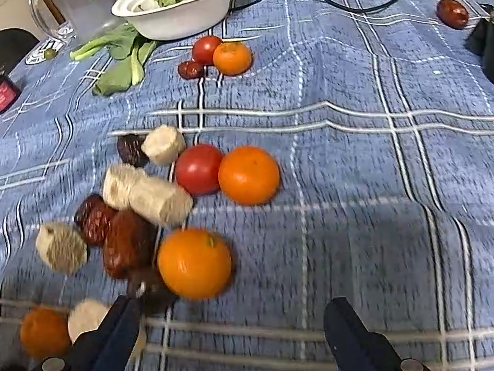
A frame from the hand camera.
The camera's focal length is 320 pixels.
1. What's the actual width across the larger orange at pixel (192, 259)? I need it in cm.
Edge to edge, the larger orange at pixel (192, 259) spans 3.6cm.
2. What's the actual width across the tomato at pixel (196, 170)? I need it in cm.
Edge to edge, the tomato at pixel (196, 170) spans 2.6cm.
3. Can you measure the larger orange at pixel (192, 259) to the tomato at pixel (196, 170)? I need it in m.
distance from the larger orange at pixel (192, 259) to the tomato at pixel (196, 170) is roughly 0.060m
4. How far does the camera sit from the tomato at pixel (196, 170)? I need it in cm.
Looking through the camera, the tomato at pixel (196, 170) is about 18.4cm away.
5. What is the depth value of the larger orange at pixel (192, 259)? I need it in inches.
Relative to the camera, the larger orange at pixel (192, 259) sits at a depth of 5.7in.
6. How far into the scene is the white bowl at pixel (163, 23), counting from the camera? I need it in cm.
The range from the camera to the white bowl at pixel (163, 23) is 28.9cm.
